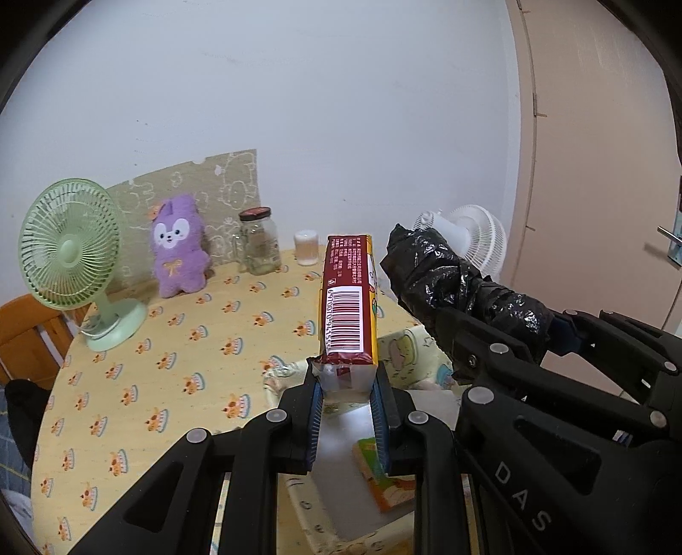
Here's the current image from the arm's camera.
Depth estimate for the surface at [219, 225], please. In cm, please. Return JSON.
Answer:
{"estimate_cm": 58.0}
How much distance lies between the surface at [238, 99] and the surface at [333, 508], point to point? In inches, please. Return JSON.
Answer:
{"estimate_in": 29.0}
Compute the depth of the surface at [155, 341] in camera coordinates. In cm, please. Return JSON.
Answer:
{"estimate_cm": 37.4}
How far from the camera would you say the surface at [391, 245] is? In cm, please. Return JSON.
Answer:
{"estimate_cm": 14.6}
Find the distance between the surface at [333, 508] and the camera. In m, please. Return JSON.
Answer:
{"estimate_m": 0.175}
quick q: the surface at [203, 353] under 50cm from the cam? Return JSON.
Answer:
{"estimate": true}
